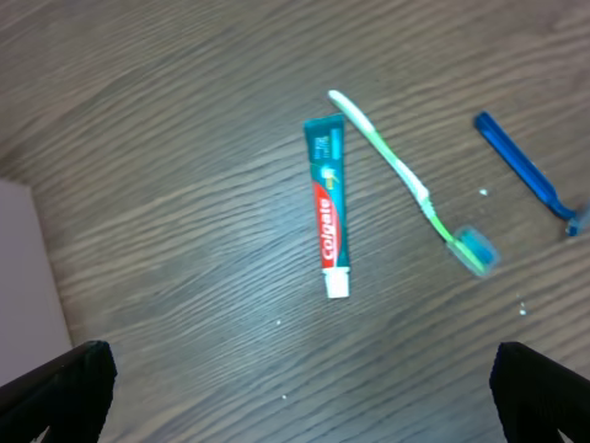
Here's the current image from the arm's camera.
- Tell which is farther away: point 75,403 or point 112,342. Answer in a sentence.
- Of the pair point 75,403 and point 112,342, the one farther out is point 112,342.
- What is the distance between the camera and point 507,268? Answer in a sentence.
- The camera sees point 507,268 at a depth of 30.6 centimeters.
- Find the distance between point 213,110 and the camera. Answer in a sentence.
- Relative to the camera, point 213,110 sits at a depth of 34.6 centimeters.
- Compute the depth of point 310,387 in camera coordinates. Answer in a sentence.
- Point 310,387 has a depth from the camera of 30.9 centimeters.
